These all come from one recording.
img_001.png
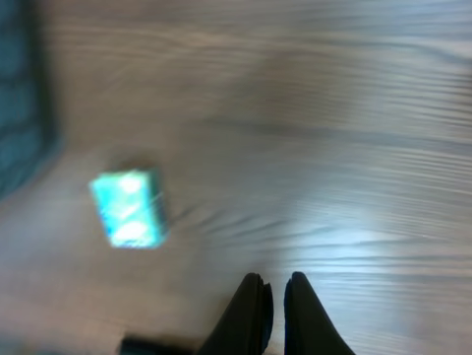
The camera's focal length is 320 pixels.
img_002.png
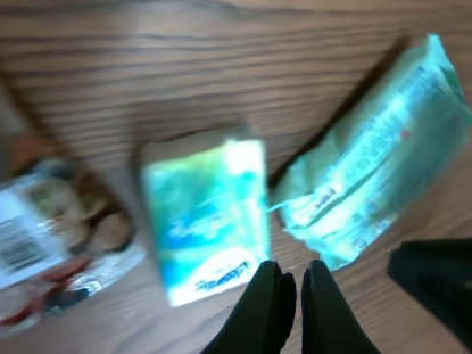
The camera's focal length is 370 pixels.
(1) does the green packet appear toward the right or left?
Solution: Right
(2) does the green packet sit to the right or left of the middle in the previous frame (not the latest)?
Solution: Left
